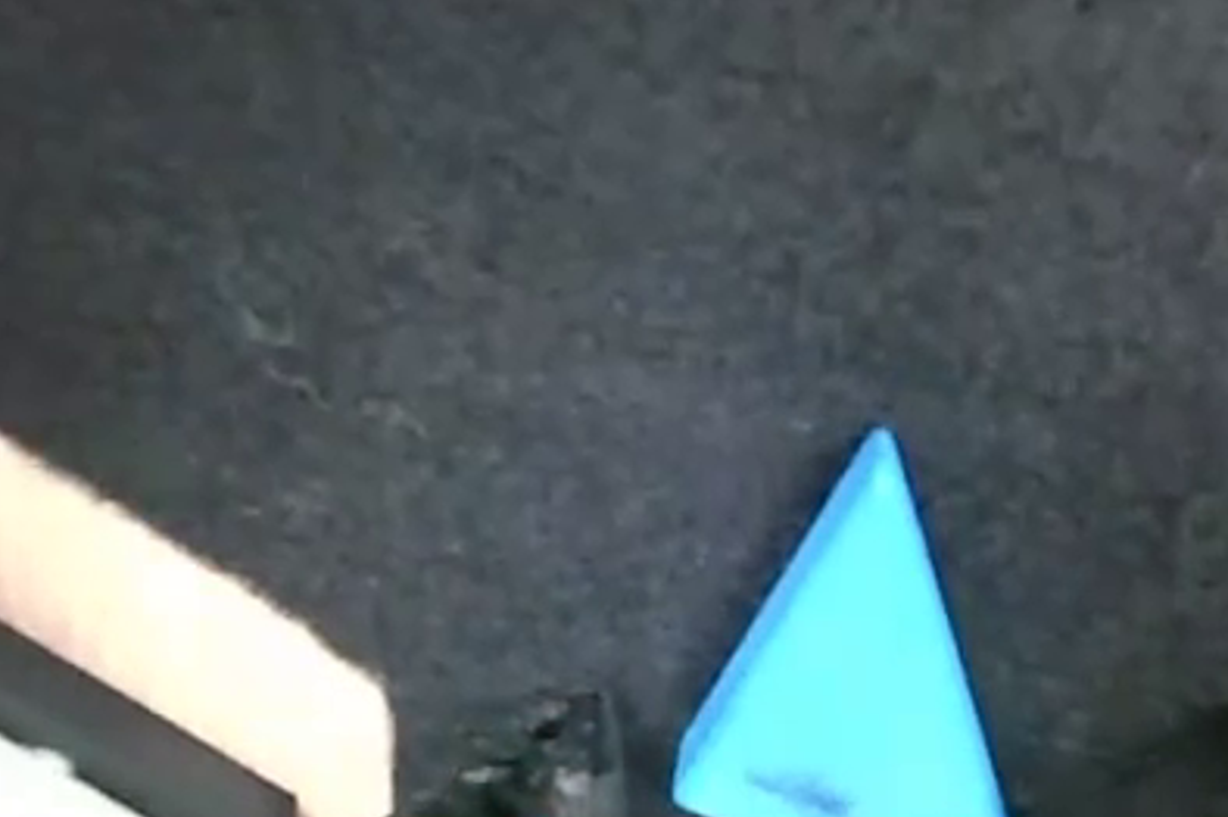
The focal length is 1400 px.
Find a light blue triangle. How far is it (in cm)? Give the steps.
Pixel: (871, 721)
Opposite edges: (673, 773), (966, 686)
Size in the image = sqrt((966 - 673)**2 + (773 - 686)**2) = 306 px
True size ~ 2.7 cm
Depth = focal length * true size / size in the image = 1400 * 2.7 / 306 = 12.4 cm
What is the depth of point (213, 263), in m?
0.103
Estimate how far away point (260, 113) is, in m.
0.098
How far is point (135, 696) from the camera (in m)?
0.123
